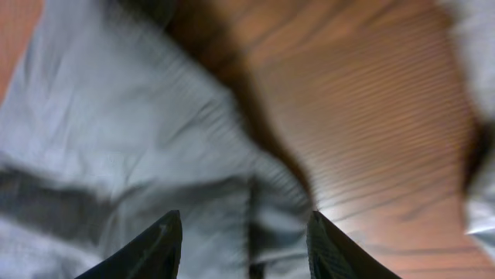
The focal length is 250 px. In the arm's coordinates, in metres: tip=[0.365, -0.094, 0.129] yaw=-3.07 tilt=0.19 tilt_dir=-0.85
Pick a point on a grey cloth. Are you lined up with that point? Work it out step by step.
Grey cloth: at (128, 146)
Where the gripper would land: (264, 135)
Offset right in the image ≈ -0.136 m
Offset up in the image ≈ -0.017 m
Image right, in the arm's axes = (cos(yaw), sin(yaw)) = (cos(-3.07), sin(-3.07)) = (-0.997, -0.072)
Image up, in the arm's axes = (-sin(yaw), cos(yaw)) = (0.072, -0.997)
Move = offset right × image right + offset up × image up = -0.136 × (-0.997, -0.072) + (-0.017) × (0.072, -0.997) = (0.134, 0.027) m
Target = tip + move = (0.365, -0.094) + (0.134, 0.027) = (0.499, -0.067) m
Distance to move = √(0.134² + 0.027²) = 0.137 m
Lined up (within 0.02 m)? 0.137 ≥ 0.02, so no
